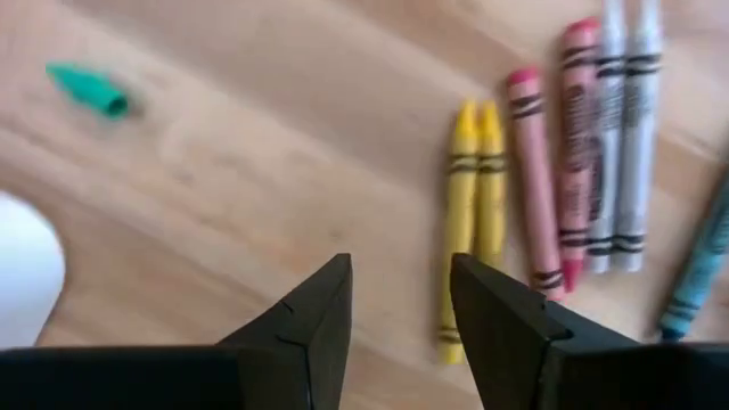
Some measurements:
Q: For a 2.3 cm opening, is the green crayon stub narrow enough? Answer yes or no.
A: Yes
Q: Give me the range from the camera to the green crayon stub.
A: 11.8 cm
